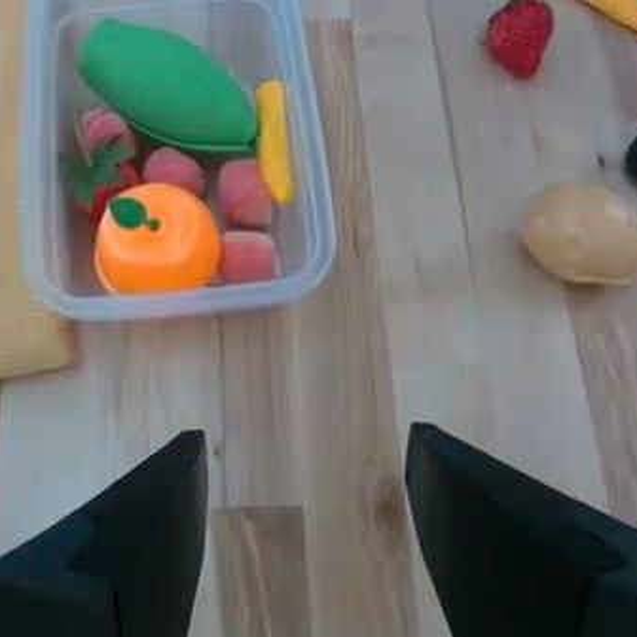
- the 3d offset from hand to the green ridged vegetable in hand frame
Report lengths in mm. No need to be exact.
- left by 46 mm / up by 73 mm / forward by 203 mm
- the 3d offset from hand to the tupperware in hand frame
Report lengths in mm. No need to be exact.
- right by 15 mm / up by 17 mm / forward by 154 mm
